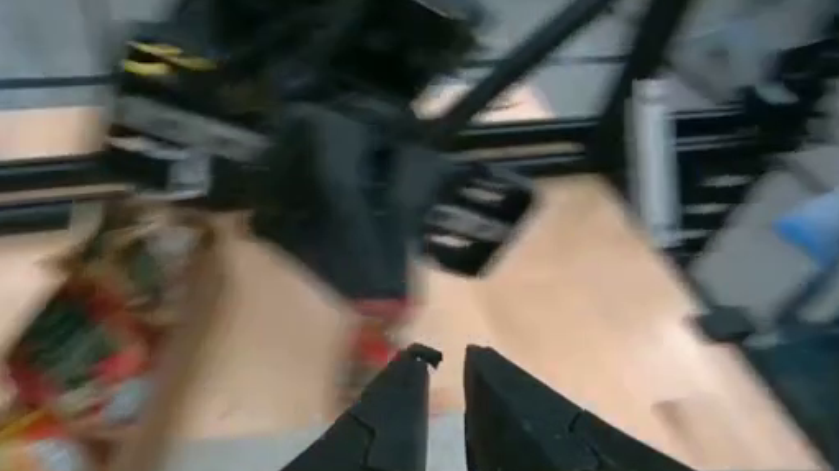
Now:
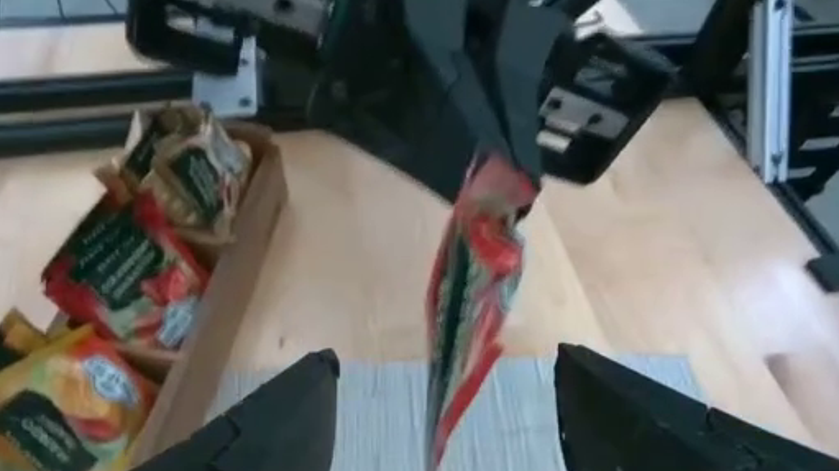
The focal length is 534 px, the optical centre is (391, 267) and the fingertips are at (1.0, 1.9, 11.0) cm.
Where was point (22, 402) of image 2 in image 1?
out of view
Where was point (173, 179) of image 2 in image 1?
[122, 266]
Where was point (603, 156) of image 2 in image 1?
[487, 257]
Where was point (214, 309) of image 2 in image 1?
[159, 385]
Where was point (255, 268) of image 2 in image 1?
[198, 344]
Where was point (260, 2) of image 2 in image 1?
[200, 139]
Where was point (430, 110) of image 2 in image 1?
[340, 231]
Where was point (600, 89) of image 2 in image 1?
[484, 202]
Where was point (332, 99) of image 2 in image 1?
[263, 215]
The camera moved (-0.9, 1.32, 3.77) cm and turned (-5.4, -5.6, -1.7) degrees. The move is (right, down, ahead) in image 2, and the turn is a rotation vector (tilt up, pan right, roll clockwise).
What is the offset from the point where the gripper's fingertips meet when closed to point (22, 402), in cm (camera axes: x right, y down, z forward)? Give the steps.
In image 1: out of view, so can't triangulate
Depth by eye ≈ 21.1 cm
Right of the camera ≈ -14.8 cm
Down from the camera ≈ 5.4 cm
From the fingertips = (right, down, depth) - fingertips = (-14.8, 5.4, 21.1) - (1.0, 1.9, 11.0) = (-15.8, 3.5, 10.1) cm
Would closing now pinch that exact spot? no
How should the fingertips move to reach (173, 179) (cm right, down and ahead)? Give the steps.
In image 1: (122, 266)
Lens distortion: small
Corrected for the turn = (122, 266) rotated by (5.4, 5.6, 1.7) degrees = (184, 210)
Disparity in y = 210 - 179 = 31 px
Pixels from centre = 210 - 267 = -57 px
Depth = (focal length × move down - pixels from centre × move ahead) / disparity = (534 × 1.32 - (-57) × 3.77) / 31 = (704.88 - (-214.89)) / 31 = 919.77 / 31 = 29.7 cm
Right of the camera = (x - centre x) × depth / focal length = (173 - 391) × 29.7 / 534 = -12.1 cm
Down from the camera = (y - centre y) × depth / focal length = (179 - 267) × 29.7 / 534 = -4.9 cm
From the fingertips = (right, down, depth) - fingertips = (-12.1, -4.9, 29.7) - (1.0, 1.9, 11.0) = (-13.1, -6.8, 18.7) cm
Would closing now pinch that exact spot? no
